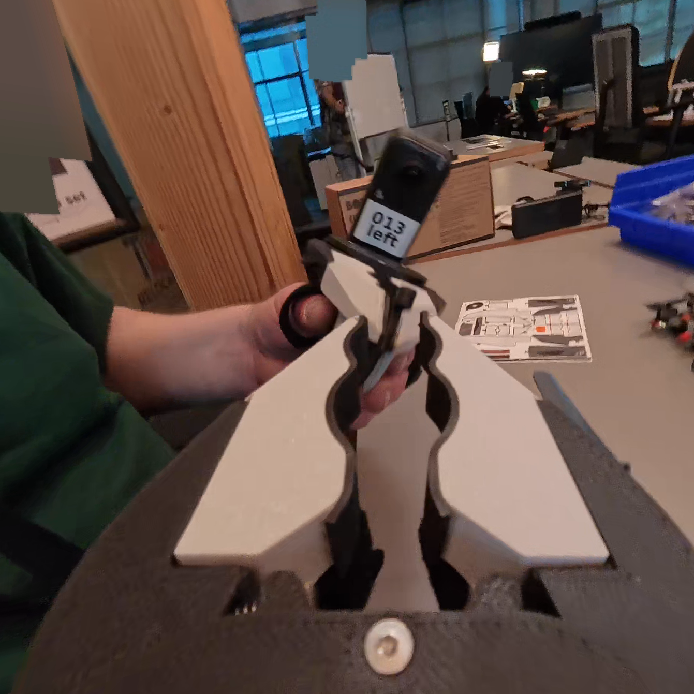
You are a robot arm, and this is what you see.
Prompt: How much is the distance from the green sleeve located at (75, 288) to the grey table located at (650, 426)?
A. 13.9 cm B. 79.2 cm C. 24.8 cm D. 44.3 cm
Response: D. 44.3 cm

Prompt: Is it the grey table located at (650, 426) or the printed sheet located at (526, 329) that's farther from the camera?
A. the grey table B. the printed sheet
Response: B. the printed sheet

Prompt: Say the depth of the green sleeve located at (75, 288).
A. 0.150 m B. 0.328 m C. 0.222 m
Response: B. 0.328 m

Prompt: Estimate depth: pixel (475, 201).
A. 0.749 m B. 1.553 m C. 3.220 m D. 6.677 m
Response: A. 0.749 m

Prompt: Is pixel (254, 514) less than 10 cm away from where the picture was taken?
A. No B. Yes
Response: B. Yes

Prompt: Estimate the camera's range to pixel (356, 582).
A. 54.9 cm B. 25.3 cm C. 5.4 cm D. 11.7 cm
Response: B. 25.3 cm

